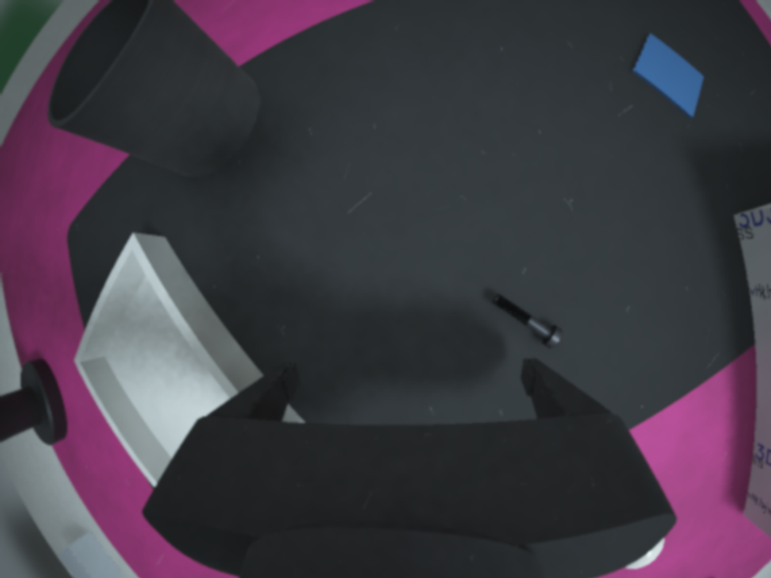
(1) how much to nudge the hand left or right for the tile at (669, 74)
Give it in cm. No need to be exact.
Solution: right: 17 cm
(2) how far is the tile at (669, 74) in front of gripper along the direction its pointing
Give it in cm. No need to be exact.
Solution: 8 cm
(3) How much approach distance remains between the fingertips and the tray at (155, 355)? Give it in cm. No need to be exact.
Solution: 2 cm
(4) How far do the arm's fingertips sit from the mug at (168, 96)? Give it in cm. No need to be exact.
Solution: 17 cm
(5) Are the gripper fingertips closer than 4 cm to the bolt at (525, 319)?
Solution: no
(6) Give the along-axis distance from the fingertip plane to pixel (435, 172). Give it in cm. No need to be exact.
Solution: 5 cm
